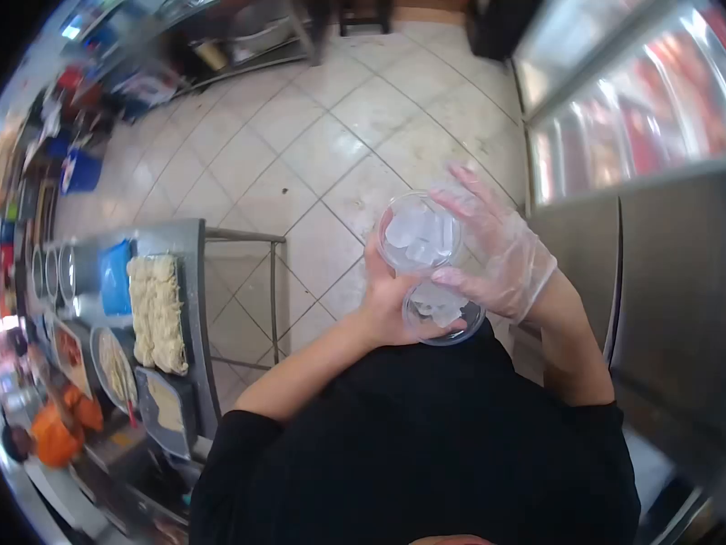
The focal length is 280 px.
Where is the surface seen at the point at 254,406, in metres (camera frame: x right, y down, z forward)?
(-0.161, 0.191, 0.351)

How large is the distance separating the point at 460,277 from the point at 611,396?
0.966 feet

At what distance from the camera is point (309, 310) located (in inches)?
63.63

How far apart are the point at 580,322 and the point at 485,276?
124mm

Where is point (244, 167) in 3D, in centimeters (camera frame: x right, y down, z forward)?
(-76.5, -67.2, 158.9)

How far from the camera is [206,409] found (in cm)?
77.6

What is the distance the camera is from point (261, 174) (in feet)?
5.201

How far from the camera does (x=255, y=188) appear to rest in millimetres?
1604

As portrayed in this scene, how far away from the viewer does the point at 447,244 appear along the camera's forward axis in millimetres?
279

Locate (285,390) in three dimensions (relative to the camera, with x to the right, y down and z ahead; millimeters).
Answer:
(-111, 162, 356)

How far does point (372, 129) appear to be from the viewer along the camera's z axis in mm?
1469

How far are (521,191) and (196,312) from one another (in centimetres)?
165.5

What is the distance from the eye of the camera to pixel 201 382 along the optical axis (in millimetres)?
779

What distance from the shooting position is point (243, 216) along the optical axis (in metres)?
1.617

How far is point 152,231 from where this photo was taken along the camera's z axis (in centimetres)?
178.3

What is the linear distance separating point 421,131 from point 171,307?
1482 millimetres
